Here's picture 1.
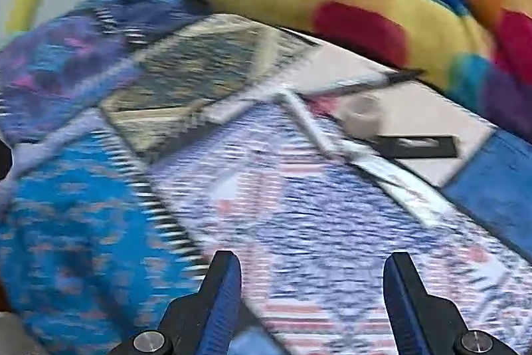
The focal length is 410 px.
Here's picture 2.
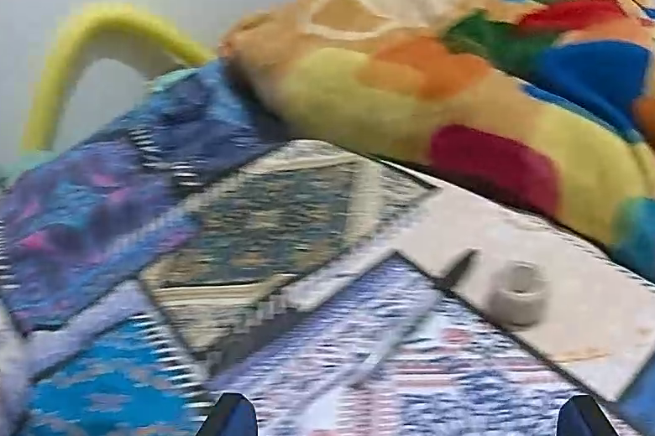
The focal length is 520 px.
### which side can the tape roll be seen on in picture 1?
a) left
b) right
b

